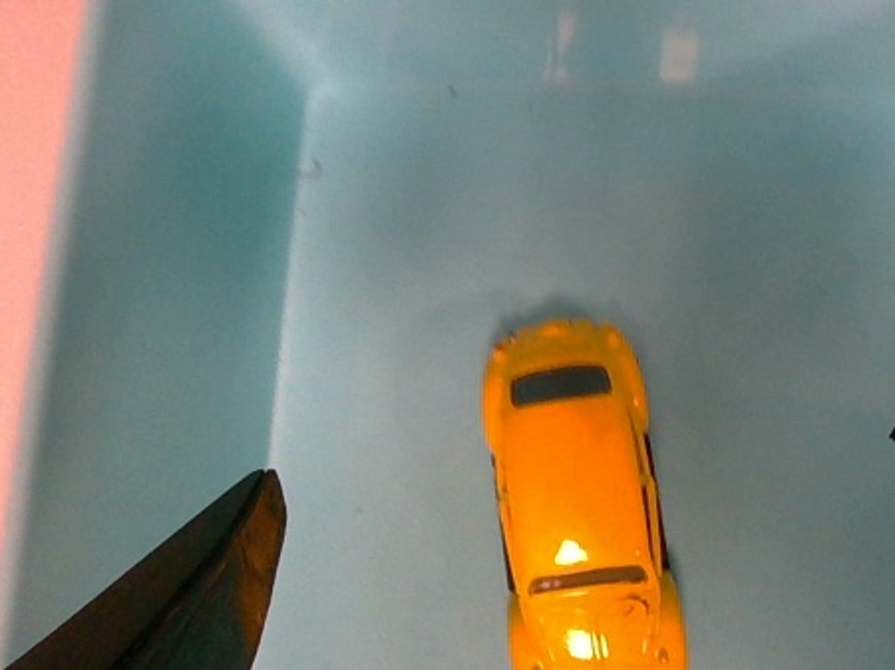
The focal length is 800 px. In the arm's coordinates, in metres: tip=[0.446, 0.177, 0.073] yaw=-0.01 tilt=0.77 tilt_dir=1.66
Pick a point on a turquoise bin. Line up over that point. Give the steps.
Turquoise bin: at (794, 108)
Where the gripper would land: (582, 492)
Error right in the picture ~ 0.065 m
Error up in the picture ~ 0.117 m
Picture right, in the arm's axes = (cos(yaw), sin(yaw)) = (cos(-0.01), sin(-0.01)) = (1.000, -0.010)
Picture up, in the arm's axes = (-sin(yaw), cos(yaw)) = (0.010, 1.000)
Move = error right * picture right + error up * picture up = 0.065 * (1.000, -0.010) + 0.117 * (0.010, 1.000) = (0.066, 0.116) m
New position = tip + move = (0.446, 0.177) + (0.066, 0.116) = (0.512, 0.293) m
Distance to move = sqrt(0.066**2 + 0.116**2) = 0.133 m
Lined up before the move (within 0.02 m)? 0.133 >= 0.02, so no
